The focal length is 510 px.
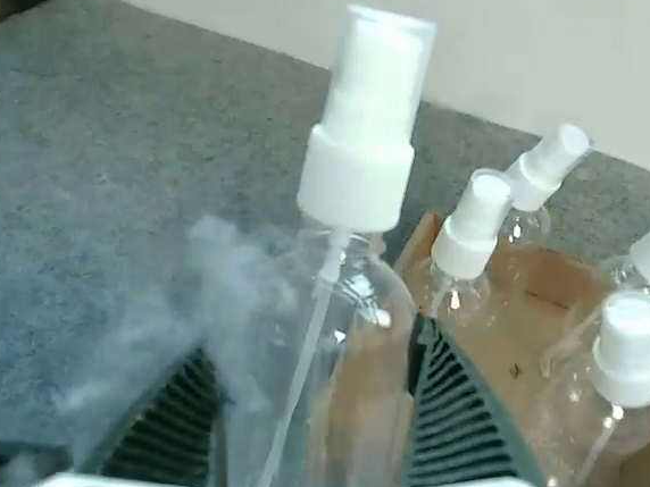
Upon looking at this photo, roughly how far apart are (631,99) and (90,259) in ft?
1.30

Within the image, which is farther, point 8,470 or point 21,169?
point 21,169

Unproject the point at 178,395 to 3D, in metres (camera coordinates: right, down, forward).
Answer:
(-0.026, 0.027, 0.094)

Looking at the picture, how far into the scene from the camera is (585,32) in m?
0.34

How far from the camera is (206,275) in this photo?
0.35 m

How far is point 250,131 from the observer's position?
1.429 feet

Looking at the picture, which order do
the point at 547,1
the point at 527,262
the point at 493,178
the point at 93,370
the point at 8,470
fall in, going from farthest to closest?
the point at 547,1, the point at 93,370, the point at 527,262, the point at 493,178, the point at 8,470

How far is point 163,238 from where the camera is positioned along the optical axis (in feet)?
1.22

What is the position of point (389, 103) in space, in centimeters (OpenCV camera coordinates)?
(1.2, -2.6, 9.4)

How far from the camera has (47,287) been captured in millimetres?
351

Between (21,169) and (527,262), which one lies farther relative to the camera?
(21,169)

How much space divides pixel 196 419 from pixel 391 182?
57mm

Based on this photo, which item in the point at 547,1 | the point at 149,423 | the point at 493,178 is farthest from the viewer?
the point at 547,1

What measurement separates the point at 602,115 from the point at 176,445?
0.39 m

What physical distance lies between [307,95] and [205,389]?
0.40 meters

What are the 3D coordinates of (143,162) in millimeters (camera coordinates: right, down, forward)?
(-146, -65, 419)

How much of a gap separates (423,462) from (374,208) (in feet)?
0.15

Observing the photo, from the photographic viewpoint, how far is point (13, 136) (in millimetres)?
448

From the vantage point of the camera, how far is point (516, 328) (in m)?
0.31

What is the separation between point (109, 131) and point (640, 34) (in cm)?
41.0

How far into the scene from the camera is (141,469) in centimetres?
7.9

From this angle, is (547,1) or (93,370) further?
(547,1)

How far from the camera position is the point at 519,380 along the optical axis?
290 mm
